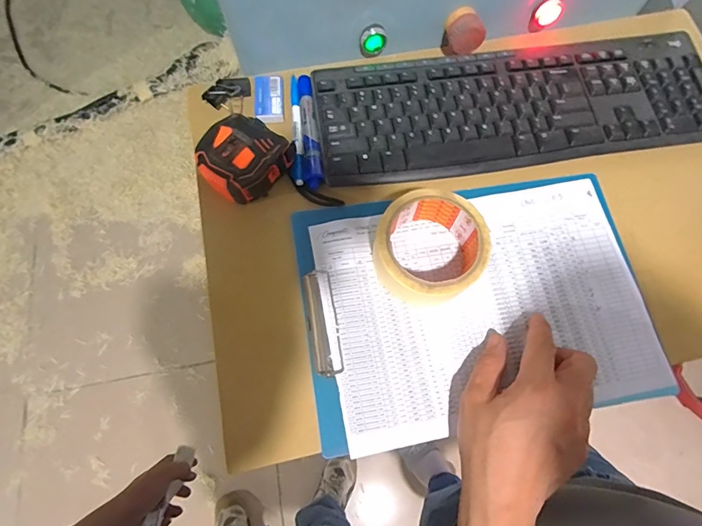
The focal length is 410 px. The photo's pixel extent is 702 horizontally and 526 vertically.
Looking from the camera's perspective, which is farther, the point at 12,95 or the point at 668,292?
the point at 12,95

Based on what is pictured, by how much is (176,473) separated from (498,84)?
66.9 cm

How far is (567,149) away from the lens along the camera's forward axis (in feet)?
1.362

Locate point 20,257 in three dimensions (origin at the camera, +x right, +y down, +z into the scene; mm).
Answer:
(-1292, -21, 1589)

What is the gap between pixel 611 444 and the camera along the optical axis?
1380 mm

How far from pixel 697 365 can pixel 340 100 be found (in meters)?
1.623

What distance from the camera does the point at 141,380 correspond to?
1424 mm

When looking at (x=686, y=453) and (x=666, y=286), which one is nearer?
(x=666, y=286)

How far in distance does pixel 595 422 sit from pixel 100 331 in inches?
69.63

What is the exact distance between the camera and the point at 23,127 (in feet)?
6.245

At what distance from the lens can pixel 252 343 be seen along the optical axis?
37.0 cm

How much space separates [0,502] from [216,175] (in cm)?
159.7

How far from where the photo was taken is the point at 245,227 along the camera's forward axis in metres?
0.400

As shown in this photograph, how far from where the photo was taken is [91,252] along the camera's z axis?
62.44 inches

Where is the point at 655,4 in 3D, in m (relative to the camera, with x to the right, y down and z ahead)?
(0.399, -0.340, 0.533)

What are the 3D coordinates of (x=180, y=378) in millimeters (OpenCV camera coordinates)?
(-598, 406, 1421)

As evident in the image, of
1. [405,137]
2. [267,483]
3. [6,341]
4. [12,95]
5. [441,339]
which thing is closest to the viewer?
[441,339]

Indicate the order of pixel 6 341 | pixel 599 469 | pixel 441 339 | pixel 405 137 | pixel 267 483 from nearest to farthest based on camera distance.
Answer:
pixel 441 339
pixel 405 137
pixel 599 469
pixel 267 483
pixel 6 341

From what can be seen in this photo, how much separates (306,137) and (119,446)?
1.396m

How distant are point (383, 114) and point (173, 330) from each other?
130.6 centimetres

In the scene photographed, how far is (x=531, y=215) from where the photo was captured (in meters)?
0.410

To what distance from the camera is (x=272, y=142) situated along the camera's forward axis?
1.258 ft
